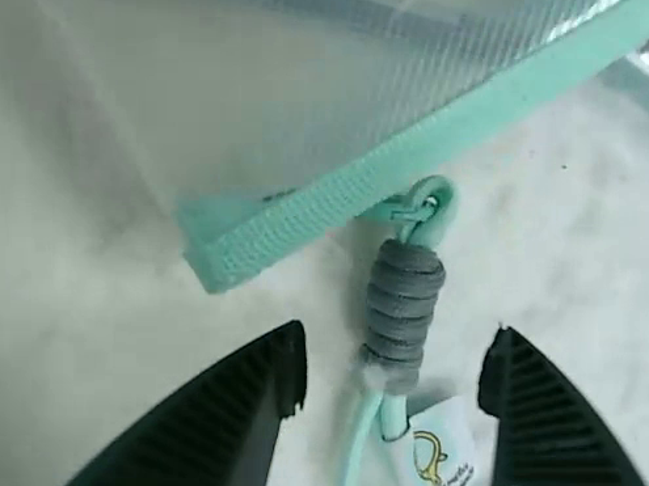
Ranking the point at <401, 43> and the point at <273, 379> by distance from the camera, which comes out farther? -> point at <401, 43>
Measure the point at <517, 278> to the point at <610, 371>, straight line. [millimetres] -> 41
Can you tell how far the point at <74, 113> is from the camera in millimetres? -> 148
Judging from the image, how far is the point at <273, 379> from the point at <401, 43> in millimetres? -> 91
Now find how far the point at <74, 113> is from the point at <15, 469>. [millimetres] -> 96
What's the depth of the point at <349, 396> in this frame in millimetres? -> 165
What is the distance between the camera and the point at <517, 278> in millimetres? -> 162
